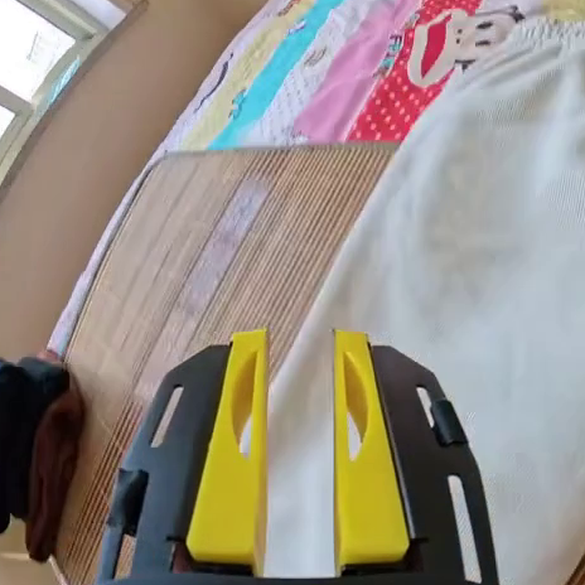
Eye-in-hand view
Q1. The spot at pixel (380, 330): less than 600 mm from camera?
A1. Yes.

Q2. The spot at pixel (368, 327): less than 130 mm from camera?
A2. No.

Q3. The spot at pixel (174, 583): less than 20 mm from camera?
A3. No.

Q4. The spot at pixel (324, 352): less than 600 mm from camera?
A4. Yes.

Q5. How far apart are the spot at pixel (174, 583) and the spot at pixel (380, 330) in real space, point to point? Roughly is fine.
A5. Approximately 22 cm.

